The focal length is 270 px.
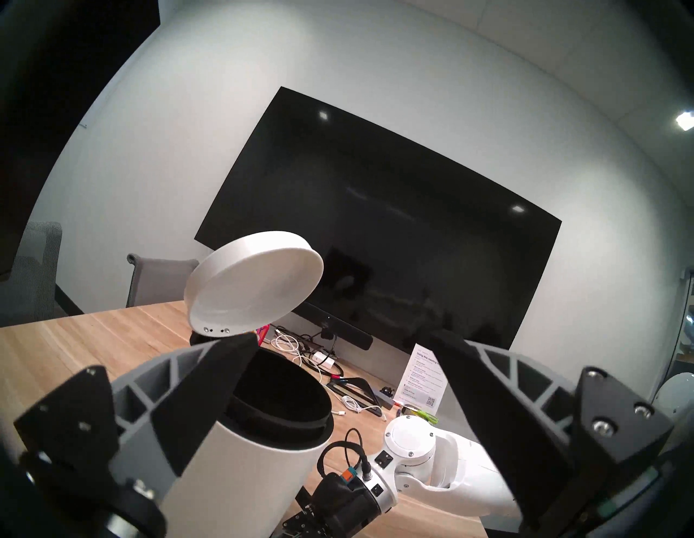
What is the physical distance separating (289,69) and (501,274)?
1674mm

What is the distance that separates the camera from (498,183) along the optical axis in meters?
1.375

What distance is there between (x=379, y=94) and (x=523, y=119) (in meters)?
0.880

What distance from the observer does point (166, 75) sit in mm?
1517

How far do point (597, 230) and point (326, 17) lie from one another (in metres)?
2.183

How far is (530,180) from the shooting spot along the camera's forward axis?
137.0cm

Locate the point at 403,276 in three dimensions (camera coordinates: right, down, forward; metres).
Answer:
(0.279, 0.042, 1.248)

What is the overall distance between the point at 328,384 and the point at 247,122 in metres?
1.465

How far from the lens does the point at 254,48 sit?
1.497 metres

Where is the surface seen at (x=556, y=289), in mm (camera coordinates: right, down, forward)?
(1165, 123, 1319)

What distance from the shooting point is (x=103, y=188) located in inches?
58.09

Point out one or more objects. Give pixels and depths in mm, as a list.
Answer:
- bin (244,469): 201 mm

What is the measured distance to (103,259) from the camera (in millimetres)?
1445

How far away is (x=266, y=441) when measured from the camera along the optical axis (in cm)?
20.9

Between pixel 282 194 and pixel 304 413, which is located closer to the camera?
pixel 304 413

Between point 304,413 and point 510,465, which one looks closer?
point 510,465

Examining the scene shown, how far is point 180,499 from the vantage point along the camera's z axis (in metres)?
0.200

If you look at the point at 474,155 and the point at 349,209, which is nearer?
the point at 349,209
